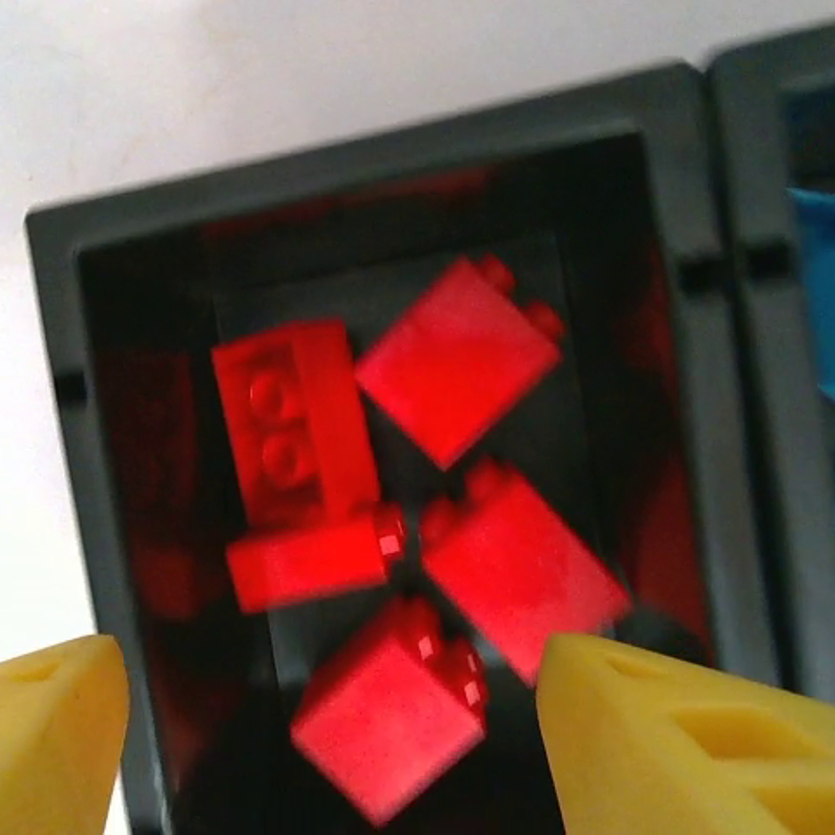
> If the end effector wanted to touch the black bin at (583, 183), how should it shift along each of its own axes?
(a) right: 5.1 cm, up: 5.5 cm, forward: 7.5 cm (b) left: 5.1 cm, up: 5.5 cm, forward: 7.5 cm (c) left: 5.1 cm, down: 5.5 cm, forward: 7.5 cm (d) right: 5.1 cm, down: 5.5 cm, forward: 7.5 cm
(a) right: 5.1 cm, up: 5.5 cm, forward: 7.5 cm
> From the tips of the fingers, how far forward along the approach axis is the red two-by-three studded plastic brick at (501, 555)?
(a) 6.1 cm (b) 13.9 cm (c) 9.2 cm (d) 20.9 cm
(a) 6.1 cm
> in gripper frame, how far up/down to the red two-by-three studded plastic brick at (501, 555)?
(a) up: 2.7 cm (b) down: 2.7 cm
(b) down: 2.7 cm
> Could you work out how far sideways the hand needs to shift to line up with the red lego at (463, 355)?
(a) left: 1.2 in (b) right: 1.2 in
(b) right: 1.2 in
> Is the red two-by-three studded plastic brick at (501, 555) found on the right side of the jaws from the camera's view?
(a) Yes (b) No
(a) Yes
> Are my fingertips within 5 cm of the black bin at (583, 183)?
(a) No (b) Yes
(a) No
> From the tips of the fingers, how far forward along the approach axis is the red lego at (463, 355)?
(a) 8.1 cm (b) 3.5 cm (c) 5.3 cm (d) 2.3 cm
(a) 8.1 cm
